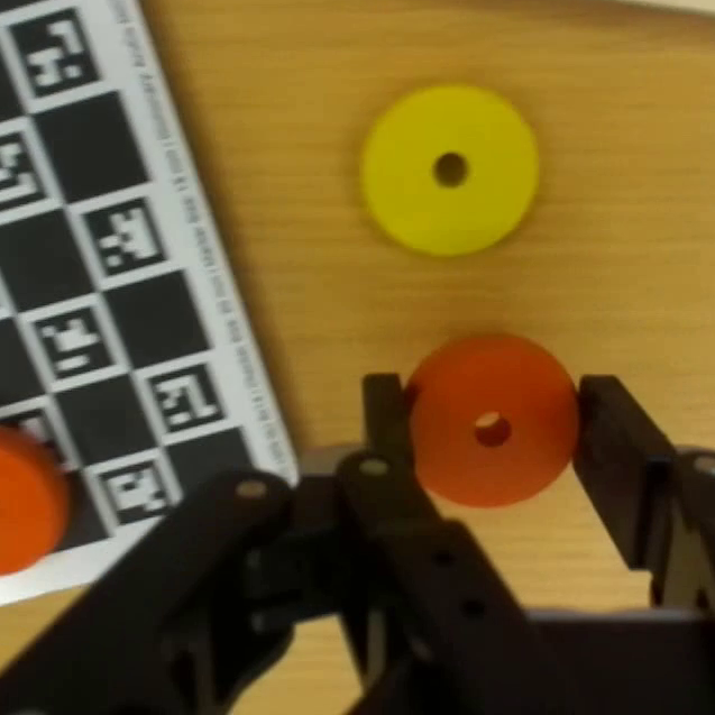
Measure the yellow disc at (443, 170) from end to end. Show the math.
True span ≈ 3.7 cm
Edge pixels: (361, 170), (538, 170)
Apparent span = 538 - 361 = 177 px
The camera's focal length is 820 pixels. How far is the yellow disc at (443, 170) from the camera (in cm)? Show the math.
Depth = focal length * true span / apparent span = 820 * 3.7 / 177 = 17.1 cm
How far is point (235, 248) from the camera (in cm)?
19.0
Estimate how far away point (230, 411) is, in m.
0.19
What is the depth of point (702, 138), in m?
0.18
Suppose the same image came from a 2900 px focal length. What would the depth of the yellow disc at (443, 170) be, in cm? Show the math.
Depth = focal length * true span / apparent span = 2900 * 3.7 / 177 = 60.6 cm
